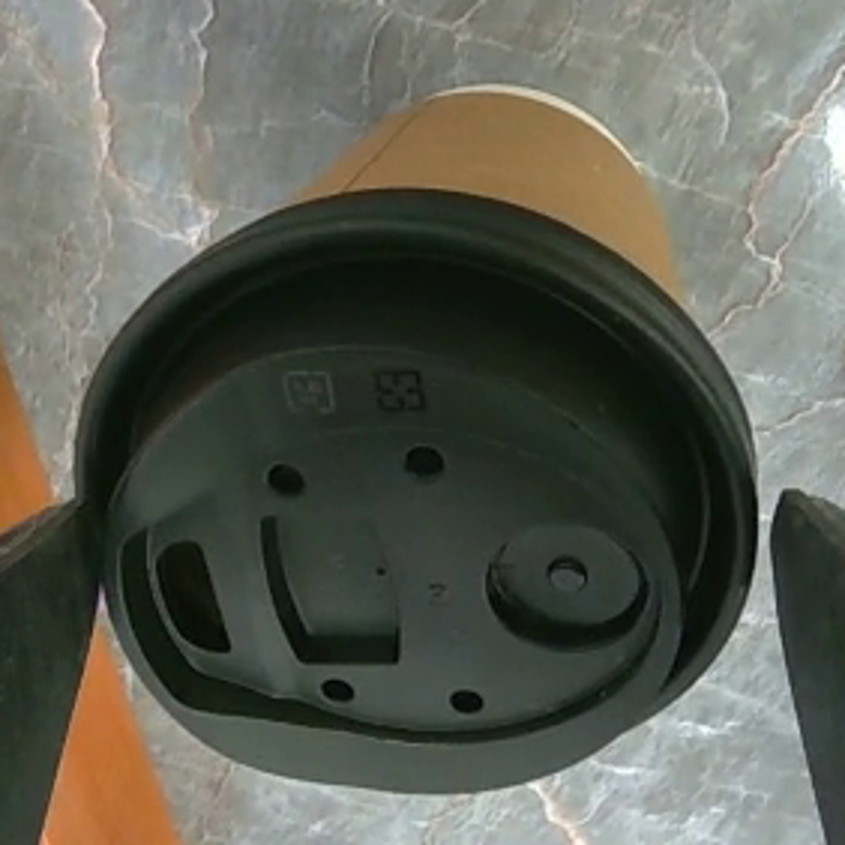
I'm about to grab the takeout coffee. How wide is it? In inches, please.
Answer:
3.1 in
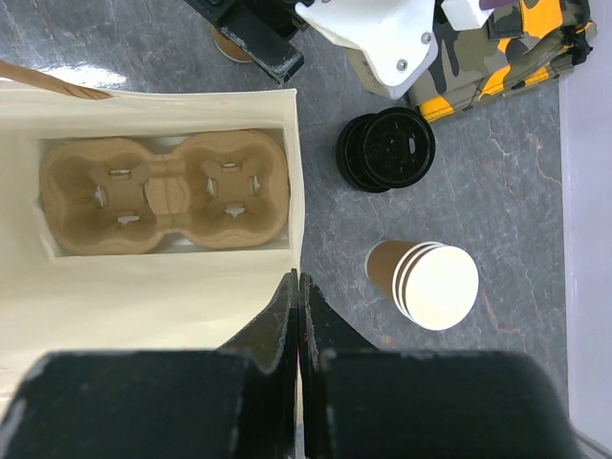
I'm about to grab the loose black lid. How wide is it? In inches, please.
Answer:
3.3 in
